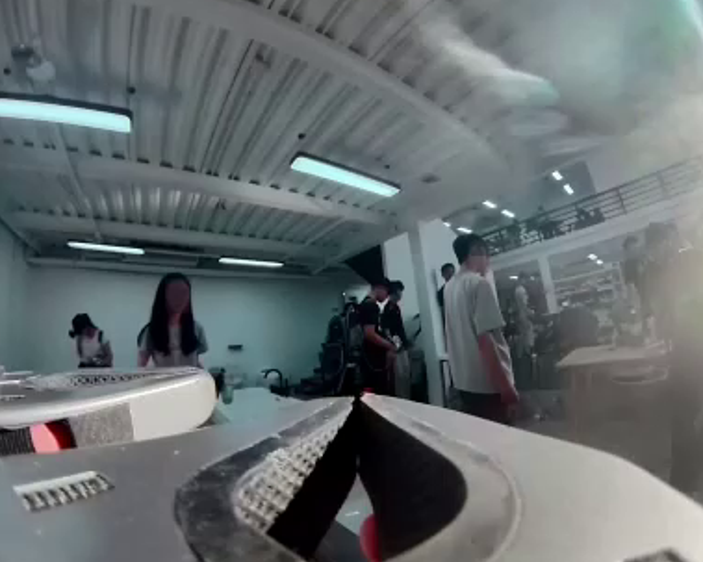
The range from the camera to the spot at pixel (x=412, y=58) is 5.3 feet.
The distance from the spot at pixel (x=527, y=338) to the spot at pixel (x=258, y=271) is 15.9 feet.
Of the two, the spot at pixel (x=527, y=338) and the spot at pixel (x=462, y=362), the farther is the spot at pixel (x=527, y=338).
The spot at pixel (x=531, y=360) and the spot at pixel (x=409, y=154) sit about 9.4 feet from each other.
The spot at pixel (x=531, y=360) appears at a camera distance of 10.0 feet.
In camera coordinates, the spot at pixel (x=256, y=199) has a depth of 10.4 feet.
